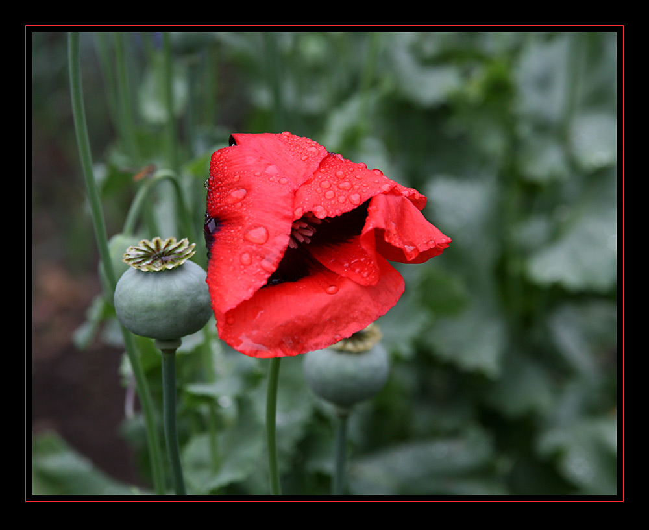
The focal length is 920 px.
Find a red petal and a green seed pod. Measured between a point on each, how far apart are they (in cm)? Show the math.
Red petal: pixel (308, 312), depth: about 34.4 cm
Green seed pod: pixel (162, 290), depth: about 36.2 cm
Difference across the image: about 5.8 cm
Depth difference = 36.2 - 34.4 = 1.8 cm
Distance = sqrt(difference across the image^2 + depth difference^2) = sqrt(5.8^2 + 1.8^2) = 6.1 cm
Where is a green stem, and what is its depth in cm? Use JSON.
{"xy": [107, 259], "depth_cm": 41.2}
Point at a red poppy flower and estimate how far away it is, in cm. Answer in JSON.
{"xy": [304, 243], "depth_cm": 37.8}
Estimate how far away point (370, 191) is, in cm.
35.2
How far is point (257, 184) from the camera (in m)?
0.358
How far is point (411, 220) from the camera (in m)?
0.363
